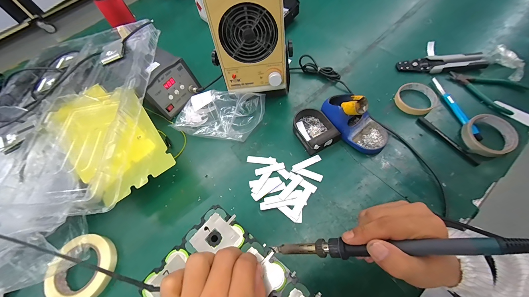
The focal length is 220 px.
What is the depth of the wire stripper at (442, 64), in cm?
56.4
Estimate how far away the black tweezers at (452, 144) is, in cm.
47.8
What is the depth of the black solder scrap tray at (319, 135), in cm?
50.7
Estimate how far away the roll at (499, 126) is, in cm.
45.4
